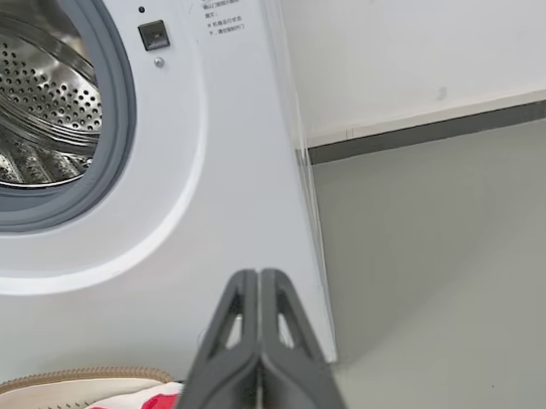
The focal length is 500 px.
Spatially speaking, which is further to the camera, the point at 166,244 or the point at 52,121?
the point at 52,121

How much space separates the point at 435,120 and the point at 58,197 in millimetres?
822

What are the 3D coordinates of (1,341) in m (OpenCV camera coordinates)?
(-0.362, 0.181, 0.630)

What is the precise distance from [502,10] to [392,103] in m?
0.255

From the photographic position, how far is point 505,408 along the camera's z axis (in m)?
0.592

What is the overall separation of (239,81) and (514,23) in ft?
2.580

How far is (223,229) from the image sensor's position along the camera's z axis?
0.527 m

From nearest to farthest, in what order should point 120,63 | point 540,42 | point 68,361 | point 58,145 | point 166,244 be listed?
point 120,63
point 166,244
point 68,361
point 58,145
point 540,42

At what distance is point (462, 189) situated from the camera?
0.966m

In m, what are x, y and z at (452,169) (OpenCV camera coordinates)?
(0.359, -0.069, 1.029)

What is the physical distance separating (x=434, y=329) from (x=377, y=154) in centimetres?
51.6

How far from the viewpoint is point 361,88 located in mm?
1065

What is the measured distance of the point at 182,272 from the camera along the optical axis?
56.1 cm

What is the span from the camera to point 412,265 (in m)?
0.828

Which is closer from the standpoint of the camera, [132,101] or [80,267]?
[132,101]

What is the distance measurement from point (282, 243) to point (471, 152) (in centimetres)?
67.5

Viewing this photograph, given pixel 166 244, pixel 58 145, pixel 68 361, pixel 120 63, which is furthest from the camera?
pixel 58 145

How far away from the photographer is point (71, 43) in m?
0.786

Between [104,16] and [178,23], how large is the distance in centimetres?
6.4

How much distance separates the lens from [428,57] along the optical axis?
1033 mm

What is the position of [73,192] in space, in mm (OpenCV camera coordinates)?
(-210, -13, 519)

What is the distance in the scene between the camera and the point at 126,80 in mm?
458
